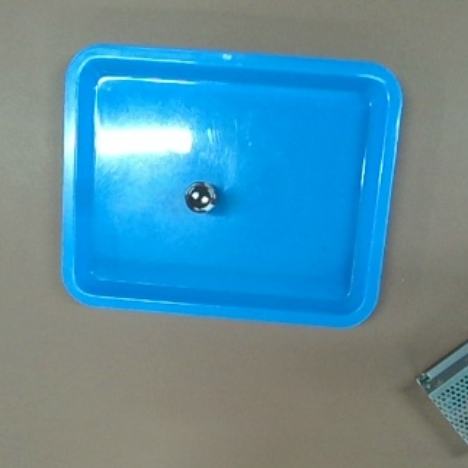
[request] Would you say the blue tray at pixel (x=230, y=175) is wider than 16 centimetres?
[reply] yes
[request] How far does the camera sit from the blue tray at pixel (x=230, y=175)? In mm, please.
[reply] Maybe 592 millimetres.
